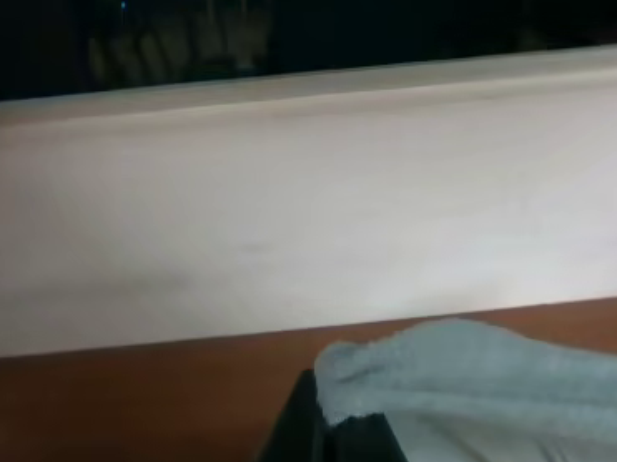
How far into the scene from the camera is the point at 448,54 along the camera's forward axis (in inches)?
24.30

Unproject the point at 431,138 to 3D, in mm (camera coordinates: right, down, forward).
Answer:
(144, -108, 622)

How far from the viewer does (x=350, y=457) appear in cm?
6.6

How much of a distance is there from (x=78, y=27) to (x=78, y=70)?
5.1cm

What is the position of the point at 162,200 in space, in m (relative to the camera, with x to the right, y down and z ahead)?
(-0.178, -0.038, 0.669)

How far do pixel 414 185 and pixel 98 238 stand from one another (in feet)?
1.337

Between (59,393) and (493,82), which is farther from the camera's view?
(59,393)

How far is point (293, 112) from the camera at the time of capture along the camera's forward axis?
1.952ft

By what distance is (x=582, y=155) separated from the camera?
2.104ft

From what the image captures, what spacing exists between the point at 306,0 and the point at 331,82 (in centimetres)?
9.2

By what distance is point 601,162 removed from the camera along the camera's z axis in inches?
25.57

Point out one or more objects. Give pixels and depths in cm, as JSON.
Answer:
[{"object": "white wall", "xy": [303, 221], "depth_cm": 69.7}]

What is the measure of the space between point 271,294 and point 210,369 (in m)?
0.140

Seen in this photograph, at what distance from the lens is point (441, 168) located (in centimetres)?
65.0

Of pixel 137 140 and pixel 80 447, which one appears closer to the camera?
pixel 137 140

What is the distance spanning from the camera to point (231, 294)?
2.562 ft

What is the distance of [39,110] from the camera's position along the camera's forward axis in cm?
59.9
